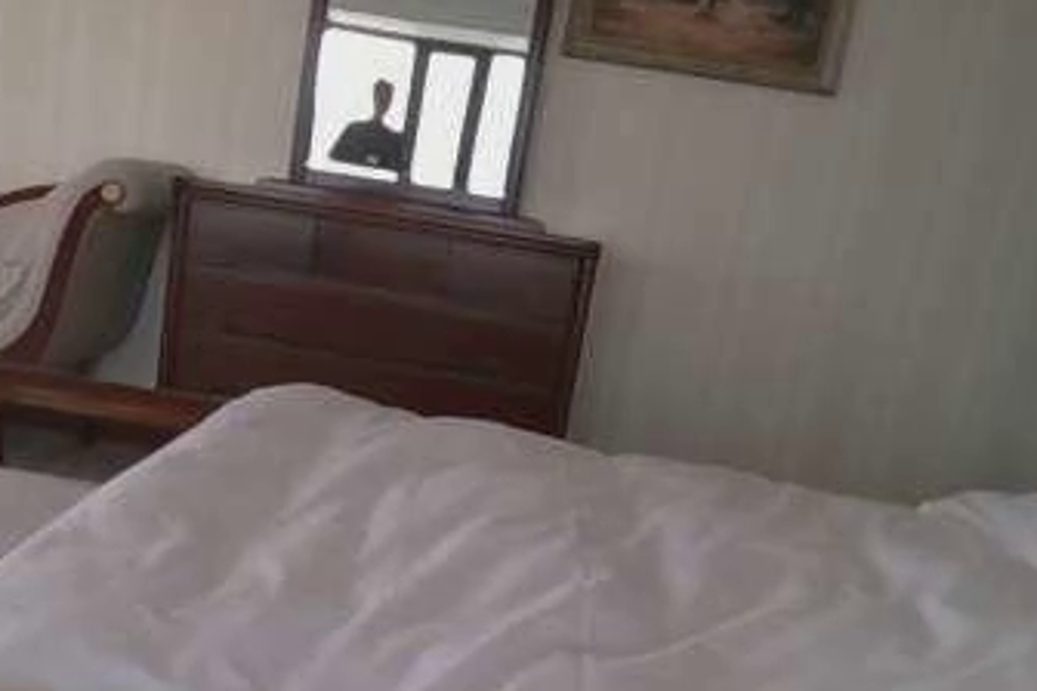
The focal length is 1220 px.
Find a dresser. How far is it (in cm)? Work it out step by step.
Location: (402, 303)
Opposite edges: (167, 281), (581, 327)
Size in the image = √((581 − 167)² + (327 − 281)²) = 417 px
True size ≈ 111.6 cm
Distance from the camera = focal length × true size ÷ size in the image = 1220 × 111.6 ÷ 417 = 326.5 cm
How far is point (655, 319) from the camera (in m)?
3.655
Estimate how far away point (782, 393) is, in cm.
367.4
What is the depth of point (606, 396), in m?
3.723
